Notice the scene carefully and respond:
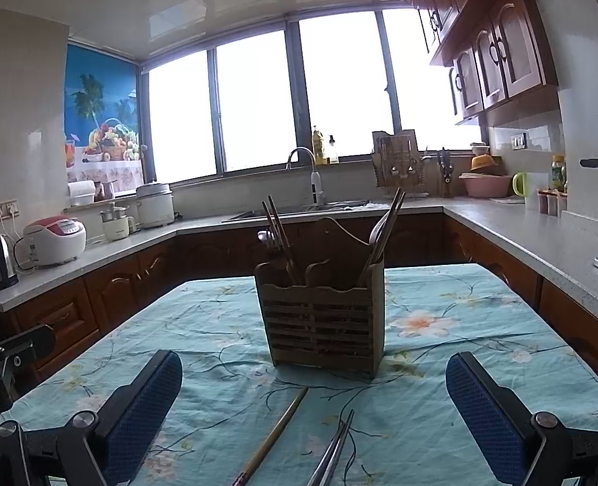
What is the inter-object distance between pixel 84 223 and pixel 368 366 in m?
1.70

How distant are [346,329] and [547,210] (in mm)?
1010

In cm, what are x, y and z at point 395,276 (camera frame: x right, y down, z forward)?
(19.6, 6.8, 62.4)

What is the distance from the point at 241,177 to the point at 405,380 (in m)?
1.83

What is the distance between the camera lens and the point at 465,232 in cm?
97.9

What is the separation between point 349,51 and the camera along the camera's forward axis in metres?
1.81

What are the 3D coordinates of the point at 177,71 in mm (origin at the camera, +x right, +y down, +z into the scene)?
(-934, -1323, 2051)

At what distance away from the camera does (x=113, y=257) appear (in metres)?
1.13

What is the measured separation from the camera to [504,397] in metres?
0.07

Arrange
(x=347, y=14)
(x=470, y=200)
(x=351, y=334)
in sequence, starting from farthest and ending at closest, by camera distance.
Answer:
(x=347, y=14) > (x=470, y=200) > (x=351, y=334)

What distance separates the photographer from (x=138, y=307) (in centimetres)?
125.5

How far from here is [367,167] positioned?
71.15 inches

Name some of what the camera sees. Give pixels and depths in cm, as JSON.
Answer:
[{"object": "wooden utensil caddy", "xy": [323, 319], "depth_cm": 33.5}]

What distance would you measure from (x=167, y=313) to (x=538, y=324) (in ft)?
2.02

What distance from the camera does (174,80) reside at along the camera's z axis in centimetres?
207.2

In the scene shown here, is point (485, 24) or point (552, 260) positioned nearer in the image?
point (552, 260)

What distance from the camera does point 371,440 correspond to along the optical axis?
231 mm

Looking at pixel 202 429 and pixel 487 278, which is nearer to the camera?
pixel 202 429
